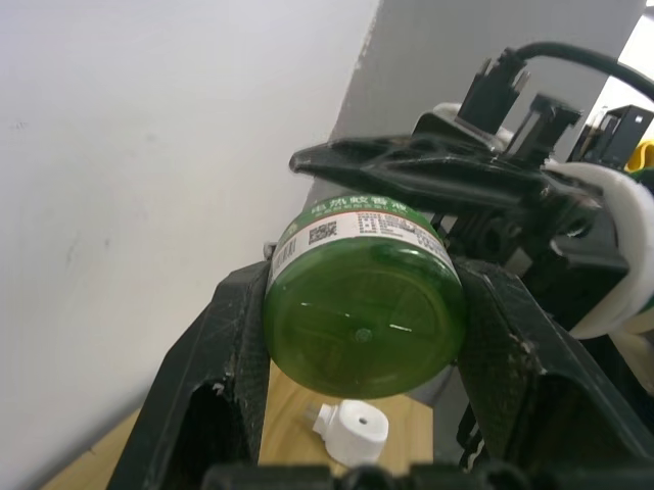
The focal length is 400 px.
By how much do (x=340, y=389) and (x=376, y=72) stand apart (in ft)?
1.936

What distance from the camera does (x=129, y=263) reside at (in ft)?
0.981

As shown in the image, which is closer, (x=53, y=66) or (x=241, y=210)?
(x=53, y=66)

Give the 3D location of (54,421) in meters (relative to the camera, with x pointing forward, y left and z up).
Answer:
(0.294, 0.199, -0.132)

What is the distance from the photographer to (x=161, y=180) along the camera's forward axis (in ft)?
0.969

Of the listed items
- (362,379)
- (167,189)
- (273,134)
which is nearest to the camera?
(362,379)

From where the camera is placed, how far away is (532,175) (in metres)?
0.119

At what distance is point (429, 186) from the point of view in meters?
0.113

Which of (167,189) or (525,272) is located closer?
(525,272)

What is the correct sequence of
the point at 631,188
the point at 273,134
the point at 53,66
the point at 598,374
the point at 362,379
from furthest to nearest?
the point at 273,134, the point at 53,66, the point at 631,188, the point at 362,379, the point at 598,374

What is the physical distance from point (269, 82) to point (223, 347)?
1.194ft

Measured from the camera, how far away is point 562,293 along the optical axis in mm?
110

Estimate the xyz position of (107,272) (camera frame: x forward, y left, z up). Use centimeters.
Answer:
(28.1, 15.2, -2.0)

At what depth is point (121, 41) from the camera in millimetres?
215

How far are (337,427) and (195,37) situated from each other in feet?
1.165

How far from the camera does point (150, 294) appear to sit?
0.344m

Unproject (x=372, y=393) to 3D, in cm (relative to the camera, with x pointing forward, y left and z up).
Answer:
(9.1, -1.1, -3.4)

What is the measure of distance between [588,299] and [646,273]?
2.3cm

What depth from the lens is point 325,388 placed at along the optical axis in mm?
90

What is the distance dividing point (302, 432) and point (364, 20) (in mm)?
528

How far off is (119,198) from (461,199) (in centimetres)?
22.7

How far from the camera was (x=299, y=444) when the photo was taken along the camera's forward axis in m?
0.402
